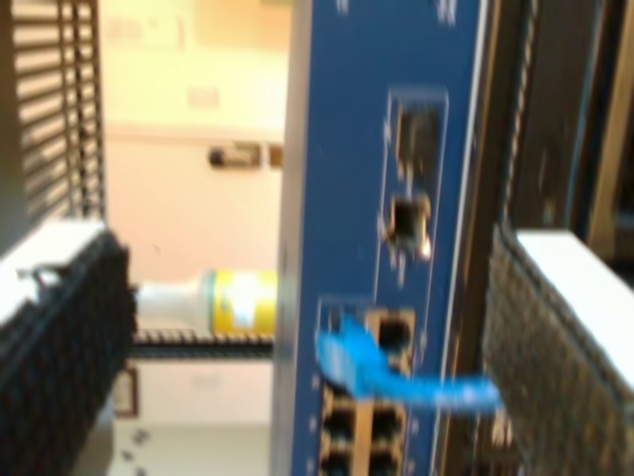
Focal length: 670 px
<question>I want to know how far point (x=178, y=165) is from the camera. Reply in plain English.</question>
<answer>As far as I can tell, point (x=178, y=165) is 2490 millimetres from the camera.</answer>
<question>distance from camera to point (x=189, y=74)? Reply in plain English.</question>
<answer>The distance between the lens and point (x=189, y=74) is 2411 millimetres.</answer>
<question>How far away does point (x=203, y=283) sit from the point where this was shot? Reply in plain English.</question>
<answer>Measured from the camera, point (x=203, y=283) is 674 millimetres away.</answer>
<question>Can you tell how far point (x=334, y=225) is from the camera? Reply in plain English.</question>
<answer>From the lens, point (x=334, y=225) is about 182 millimetres away.</answer>
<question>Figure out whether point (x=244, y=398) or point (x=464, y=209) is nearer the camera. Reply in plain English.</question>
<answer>Between point (x=464, y=209) and point (x=244, y=398), the one that comes first in depth is point (x=464, y=209).</answer>
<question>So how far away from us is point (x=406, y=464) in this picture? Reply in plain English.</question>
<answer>The camera sees point (x=406, y=464) at a depth of 204 millimetres.</answer>
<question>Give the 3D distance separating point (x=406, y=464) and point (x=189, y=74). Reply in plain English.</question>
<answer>Measured point to point, point (x=406, y=464) and point (x=189, y=74) are 2354 millimetres apart.</answer>
